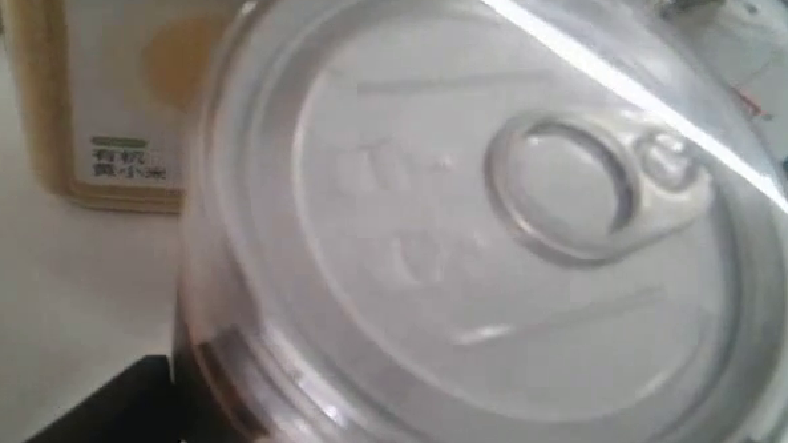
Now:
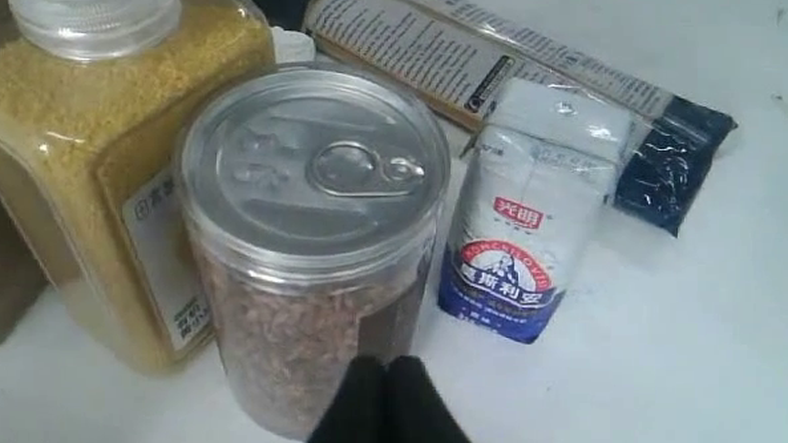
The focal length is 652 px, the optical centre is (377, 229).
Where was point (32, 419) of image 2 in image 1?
out of view
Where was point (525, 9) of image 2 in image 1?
out of view
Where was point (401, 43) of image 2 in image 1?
out of view
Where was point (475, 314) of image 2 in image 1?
hidden
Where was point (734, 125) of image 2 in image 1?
out of view
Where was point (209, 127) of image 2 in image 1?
out of view
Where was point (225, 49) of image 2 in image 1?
out of view
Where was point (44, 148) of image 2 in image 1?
out of view
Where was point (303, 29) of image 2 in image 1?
out of view
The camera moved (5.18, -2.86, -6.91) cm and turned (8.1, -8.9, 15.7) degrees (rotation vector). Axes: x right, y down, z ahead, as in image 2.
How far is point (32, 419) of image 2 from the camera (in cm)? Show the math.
In image 1: out of view, so can't triangulate
Depth by eye ≈ 24.9 cm
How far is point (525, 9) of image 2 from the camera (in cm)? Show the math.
In image 1: out of view, so can't triangulate
Depth by eye ≈ 43.3 cm
